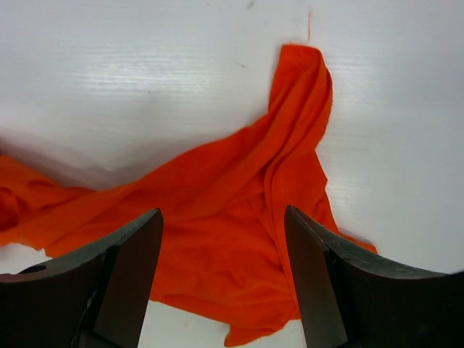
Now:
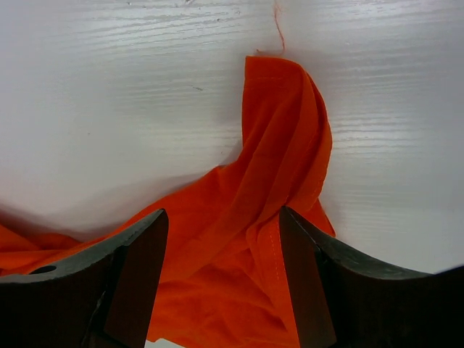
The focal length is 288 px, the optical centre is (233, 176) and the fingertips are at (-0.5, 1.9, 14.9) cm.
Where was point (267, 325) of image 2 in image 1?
[270, 270]
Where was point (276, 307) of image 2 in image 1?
[279, 253]
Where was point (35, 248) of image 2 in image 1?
[62, 188]
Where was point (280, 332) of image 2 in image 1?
[280, 276]
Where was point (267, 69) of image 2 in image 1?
[296, 54]
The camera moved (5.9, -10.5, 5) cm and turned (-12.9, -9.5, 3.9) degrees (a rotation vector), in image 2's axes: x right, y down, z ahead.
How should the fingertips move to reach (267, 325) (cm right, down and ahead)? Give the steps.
Match in image 1: (270, 270)
Lens distortion: small
Without the rotation = (270, 270) rotated by (12.9, 9.5, -3.9) degrees = (321, 200)
Disparity in y = 200 - 325 = -125 px
Pixels from centre = 200 - 176 = 24 px
Depth = (focal length * move down - pixels from centre * move ahead) / disparity = (288 * (-10.5) - 24 * 5) / (-125) = (-3024 - 120) / (-125) = -3144 / (-125) = 25.2 cm
Right of the camera ≈ 3.0 cm
Down from the camera ≈ 13.3 cm
From the fingertips = (right, down, depth) - fingertips = (3.0, 13.3, 25.2) - (-0.5, 1.9, 14.9) = (3.5, 11.4, 10.3) cm
Would the fingertips close on that exact spot? no
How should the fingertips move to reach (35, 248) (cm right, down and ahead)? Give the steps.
Match in image 1: (62, 188)
Lens distortion: small
Without the rotation = (62, 188) rotated by (12.9, 9.5, -3.9) degrees = (119, 133)
Disparity in y = 133 - 248 = -115 px
Pixels from centre = 133 - 176 = -43 px
Depth = (focal length * move down - pixels from centre * move ahead) / disparity = (288 * (-10.5) - (-43) * 5) / (-115) = (-3024 - (-215)) / (-115) = -2809 / (-115) = 24.4 cm
Right of the camera ≈ -17.0 cm
Down from the camera ≈ 6.2 cm
From the fingertips = (right, down, depth) - fingertips = (-17.0, 6.2, 24.4) - (-0.5, 1.9, 14.9) = (-16.5, 4.3, 9.5) cm
Would the fingertips close on that exact spot? no
